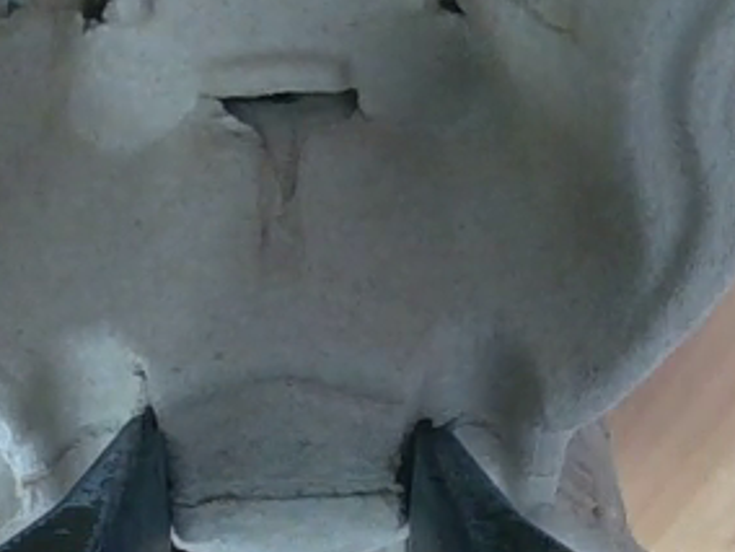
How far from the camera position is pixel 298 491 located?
0.140 m

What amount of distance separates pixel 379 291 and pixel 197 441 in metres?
0.030

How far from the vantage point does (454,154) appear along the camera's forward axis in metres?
0.150

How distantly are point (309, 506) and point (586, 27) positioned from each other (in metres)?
0.066

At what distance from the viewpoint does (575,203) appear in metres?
0.131

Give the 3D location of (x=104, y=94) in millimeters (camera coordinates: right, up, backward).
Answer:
(-36, 24, -151)

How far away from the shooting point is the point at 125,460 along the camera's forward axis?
12.3 centimetres

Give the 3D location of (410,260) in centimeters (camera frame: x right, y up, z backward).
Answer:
(0.5, 0.2, -14.6)

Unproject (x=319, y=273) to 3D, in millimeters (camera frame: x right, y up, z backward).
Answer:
(-6, 0, -145)

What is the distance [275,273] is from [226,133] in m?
0.023

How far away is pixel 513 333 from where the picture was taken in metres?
0.137

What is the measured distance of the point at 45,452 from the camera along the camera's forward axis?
135mm

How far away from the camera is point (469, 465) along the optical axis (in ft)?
0.421

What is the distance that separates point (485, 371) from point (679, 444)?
0.131 m

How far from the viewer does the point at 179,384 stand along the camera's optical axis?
0.455 ft

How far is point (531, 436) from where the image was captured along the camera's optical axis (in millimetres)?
134

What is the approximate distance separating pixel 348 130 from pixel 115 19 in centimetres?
3.5
